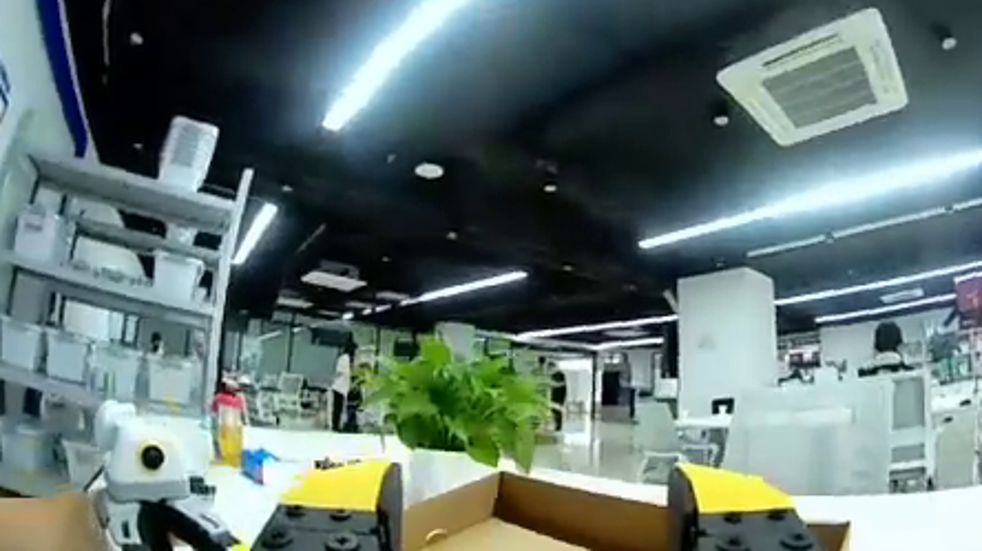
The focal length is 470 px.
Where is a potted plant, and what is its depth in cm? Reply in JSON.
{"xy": [467, 406], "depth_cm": 80.4}
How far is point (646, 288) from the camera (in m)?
5.363
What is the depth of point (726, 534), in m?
0.072
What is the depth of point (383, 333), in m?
5.762
